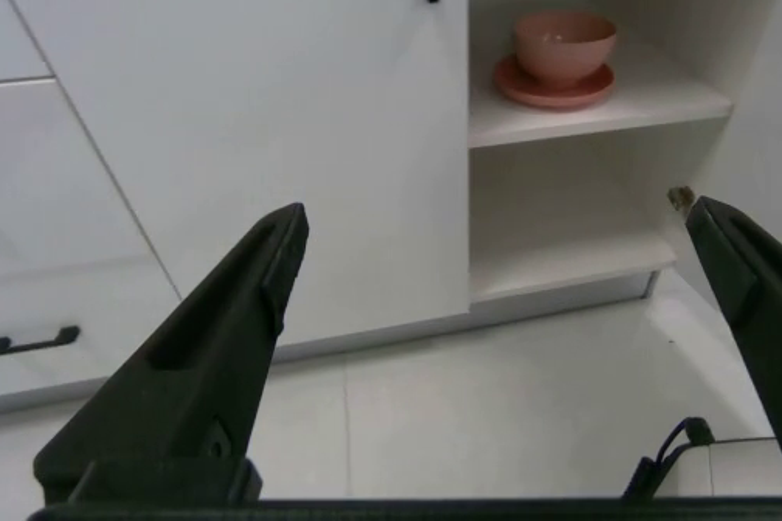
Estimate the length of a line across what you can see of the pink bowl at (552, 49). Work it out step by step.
Actual size ≈ 12.2 cm
Endpoints: (517, 49), (612, 49)
Apparent size = 612 − 517 = 95 px
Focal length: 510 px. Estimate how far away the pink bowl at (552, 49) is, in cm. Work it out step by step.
Distance = focal length × actual size / apparent size = 510 × 12.2 / 95 = 65.5 cm
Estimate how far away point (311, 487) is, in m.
0.685
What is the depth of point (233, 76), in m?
0.481
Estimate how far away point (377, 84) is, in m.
0.518
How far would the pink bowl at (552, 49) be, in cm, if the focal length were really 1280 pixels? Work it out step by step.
Distance = focal length × actual size / apparent size = 1280 × 12.2 / 95 = 164.4 cm
